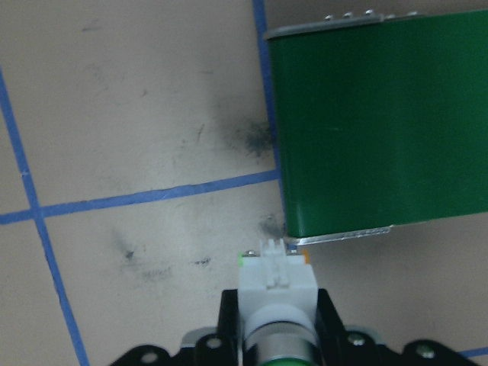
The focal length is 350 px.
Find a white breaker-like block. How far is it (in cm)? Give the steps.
Position in the image: (278, 289)
Endpoints: (238, 291), (315, 282)
Span in the image = sqrt((315 - 238)^2 + (291 - 282)^2) = 78 px
Actual span: about 2.9 cm
Depth = focal length * actual span / span in the image = 350 * 2.9 / 78 = 13.0 cm
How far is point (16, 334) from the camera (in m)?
0.374
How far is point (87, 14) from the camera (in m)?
0.307
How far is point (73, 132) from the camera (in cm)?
32.9
